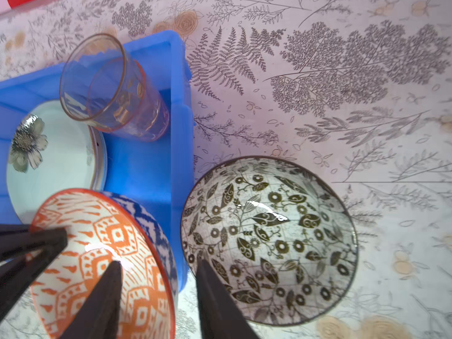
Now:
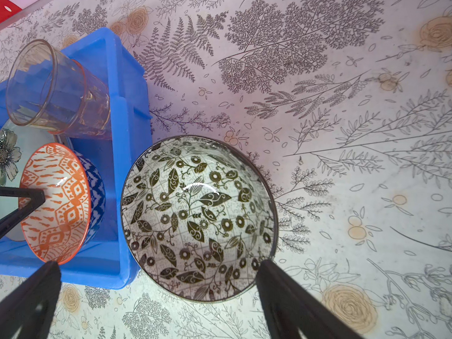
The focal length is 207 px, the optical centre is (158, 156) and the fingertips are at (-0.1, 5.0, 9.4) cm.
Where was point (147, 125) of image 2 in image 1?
[192, 132]
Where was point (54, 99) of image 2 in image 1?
[119, 98]
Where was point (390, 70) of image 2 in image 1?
out of view
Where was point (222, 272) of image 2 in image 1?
[280, 295]
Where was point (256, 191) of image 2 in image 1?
[335, 221]
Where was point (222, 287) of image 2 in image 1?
[285, 311]
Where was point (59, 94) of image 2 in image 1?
[124, 94]
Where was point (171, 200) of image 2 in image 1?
[222, 214]
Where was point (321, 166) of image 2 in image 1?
[371, 197]
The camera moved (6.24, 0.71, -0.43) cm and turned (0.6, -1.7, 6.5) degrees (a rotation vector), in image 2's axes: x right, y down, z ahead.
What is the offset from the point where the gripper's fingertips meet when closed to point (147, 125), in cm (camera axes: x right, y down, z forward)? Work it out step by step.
Same point in image 1: (192, 132)
Lens distortion: small
With the camera's turn undone = (192, 132) rotated by (-0.6, 1.7, -6.5) degrees = (195, 130)
Disparity in x = 195 − 147 = 48 px
Pixels from centre = 195 − 158 = 37 px
Depth = (focal length × move right − pixels from centre × move ahead) / disparity = (207 × 6.24 − 37 × (-0.43)) / 48 = (1291.68 − (-15.91)) / 48 = 1307.59 / 48 = 27.2 cm
Right of the camera ≈ -1.6 cm
Down from the camera ≈ -3.8 cm
From the fingertips = (right, down, depth) − fingertips = (-1.6, -3.8, 27.2) − (-0.1, 5.0, 9.4) = (-1.5, -8.8, 17.8) cm
Between the fingers? no
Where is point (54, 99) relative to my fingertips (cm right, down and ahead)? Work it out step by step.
Same point in image 1: (119, 98)
Lens distortion: small
With the camera's turn undone = (119, 98) rotated by (-0.6, 1.7, -6.5) degrees = (119, 105)
Disparity in x = 119 − 54 = 65 px
Pixels from centre = 119 − 158 = -39 px
Depth = (focal length × move right − pixels from centre × move ahead) / disparity = (207 × 6.24 − (-39) × (-0.43)) / 65 = (1291.68 − 16.77) / 65 = 1274.91 / 65 = 19.6 cm
Right of the camera ≈ -10.0 cm
Down from the camera ≈ -5.0 cm
From the fingertips = (right, down, depth) − fingertips = (-10.0, -5.0, 19.6) − (-0.1, 5.0, 9.4) = (-9.9, -10.0, 10.2) cm
Between the fingers? no
